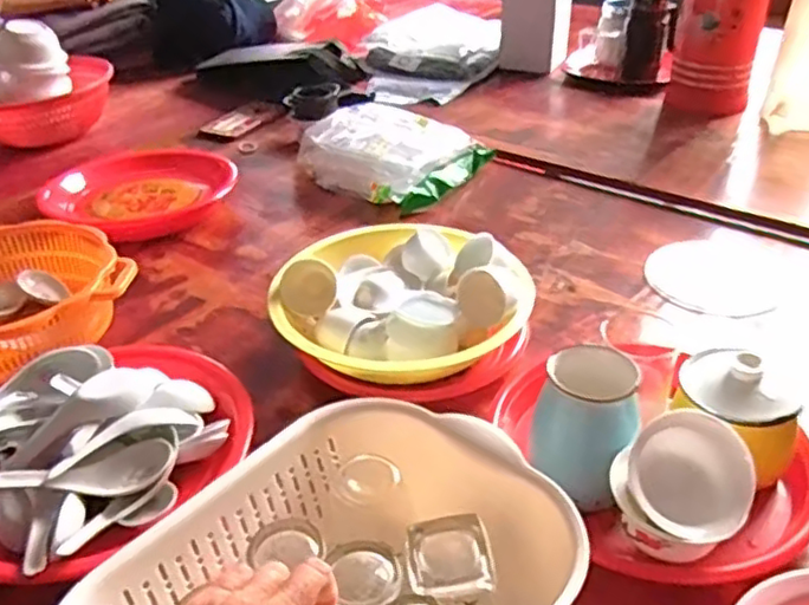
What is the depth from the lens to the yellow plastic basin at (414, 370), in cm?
75.3
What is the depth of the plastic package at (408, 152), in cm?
109.3
